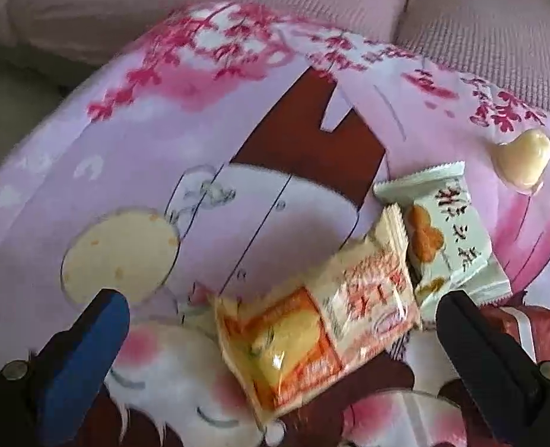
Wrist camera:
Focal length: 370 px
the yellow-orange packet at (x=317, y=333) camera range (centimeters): 14
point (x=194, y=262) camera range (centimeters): 18
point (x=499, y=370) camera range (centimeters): 7
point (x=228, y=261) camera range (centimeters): 18
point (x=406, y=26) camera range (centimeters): 38
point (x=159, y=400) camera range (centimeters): 15
